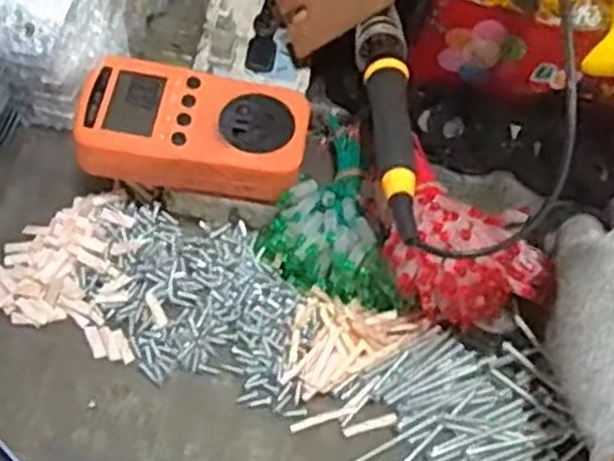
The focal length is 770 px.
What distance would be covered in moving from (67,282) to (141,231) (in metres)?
0.054

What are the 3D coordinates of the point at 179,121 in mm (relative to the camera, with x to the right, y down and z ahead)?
(-72, -60, 427)

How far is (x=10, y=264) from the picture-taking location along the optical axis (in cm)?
42.9

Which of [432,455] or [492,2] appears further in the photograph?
[492,2]

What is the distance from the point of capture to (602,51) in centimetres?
47.6

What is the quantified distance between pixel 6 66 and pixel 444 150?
0.282m

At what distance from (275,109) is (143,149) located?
0.264 ft

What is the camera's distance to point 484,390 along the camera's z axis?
43.7cm

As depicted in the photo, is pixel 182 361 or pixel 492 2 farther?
pixel 492 2

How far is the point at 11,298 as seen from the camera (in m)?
0.419

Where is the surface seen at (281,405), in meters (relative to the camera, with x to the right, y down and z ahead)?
(-0.015, 0.095, 0.419)

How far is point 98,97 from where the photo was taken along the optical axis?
0.428 m

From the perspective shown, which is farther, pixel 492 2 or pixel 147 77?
pixel 492 2

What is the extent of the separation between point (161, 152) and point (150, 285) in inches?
3.06

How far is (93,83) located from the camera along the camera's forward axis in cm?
43.4

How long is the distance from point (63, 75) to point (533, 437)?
33.4 cm

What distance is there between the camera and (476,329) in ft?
1.494

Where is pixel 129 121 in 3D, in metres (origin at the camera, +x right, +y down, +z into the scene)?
(-0.100, -0.061, 0.426)

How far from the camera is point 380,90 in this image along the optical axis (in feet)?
1.477

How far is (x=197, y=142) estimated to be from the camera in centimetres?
42.3

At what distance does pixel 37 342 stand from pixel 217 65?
0.682 feet
